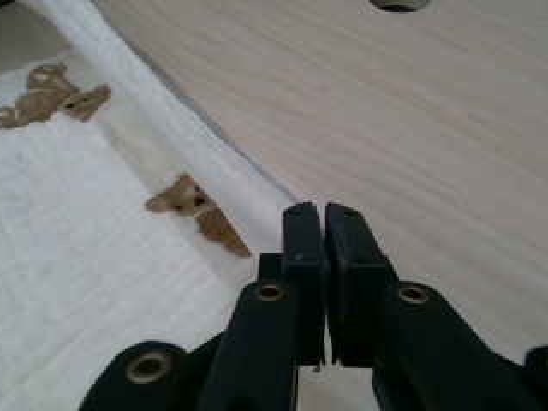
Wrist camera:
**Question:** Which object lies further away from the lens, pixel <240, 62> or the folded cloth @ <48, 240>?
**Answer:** Pixel <240, 62>

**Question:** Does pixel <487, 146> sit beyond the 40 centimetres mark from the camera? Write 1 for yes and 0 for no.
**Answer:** 0

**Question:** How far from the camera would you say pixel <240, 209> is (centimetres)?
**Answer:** 17.7 centimetres

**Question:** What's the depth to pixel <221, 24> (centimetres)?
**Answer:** 29.2 centimetres

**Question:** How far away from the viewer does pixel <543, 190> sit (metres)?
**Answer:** 0.179 metres

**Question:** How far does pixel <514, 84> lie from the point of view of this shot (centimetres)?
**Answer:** 22.6 centimetres

